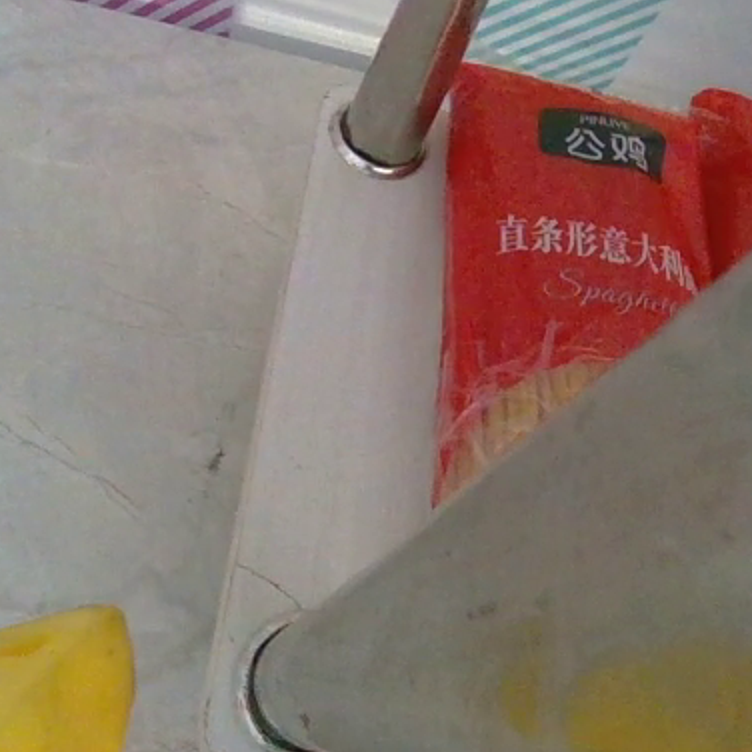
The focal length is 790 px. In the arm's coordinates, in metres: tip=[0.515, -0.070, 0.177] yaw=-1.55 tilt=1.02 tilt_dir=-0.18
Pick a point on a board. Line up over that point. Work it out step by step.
Board: at (339, 473)
Spot straight below the gripper: (393, 651)
Gap right in the picture ≈ 0.012 m, after correcting for the viewing angle (in raw pixels, the point is left of the landing spot)
Gap up in the picture ≈ 0.055 m
Picture right, in the arm's axes = (cos(yaw), sin(yaw)) = (cos(-1.55), sin(-1.55)) = (0.021, -1.000)
Picture up, in the arm's axes = (-sin(yaw), cos(yaw)) = (1.000, 0.021)
Move = gap right * picture right + gap up * picture up = 0.012 * (0.021, -1.000) + 0.055 * (1.000, 0.021) = (0.055, -0.011) m
Goal = tip + move = (0.515, -0.070) + (0.055, -0.011) = (0.570, -0.081) m
Distance to move = sqrt(0.055^2 + (-0.011)^2) = 0.056 m
Lined up before moving (within 0.02 m)? 0.056 >= 0.02, so no
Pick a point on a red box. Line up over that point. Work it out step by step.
Red box: at (559, 313)
Spot straight below the gripper: (393, 651)
Gap right in the picture ≈ 0.059 m
Gap up in the picture ≈ 0.090 m
Picture right, in the arm's axes = (cos(yaw), sin(yaw)) = (cos(-1.55), sin(-1.55)) = (0.021, -1.000)
Picture up, in the arm's axes = (-sin(yaw), cos(yaw)) = (1.000, 0.021)
Move = gap right * picture right + gap up * picture up = 0.059 * (0.021, -1.000) + 0.090 * (1.000, 0.021) = (0.091, -0.057) m
Goal = tip + move = (0.515, -0.070) + (0.091, -0.057) = (0.606, -0.127) m
Distance to move = sqrt(0.091^2 + (-0.057)^2) = 0.107 m
Lined up before moving (within 0.02 m)? 0.107 >= 0.02, so no
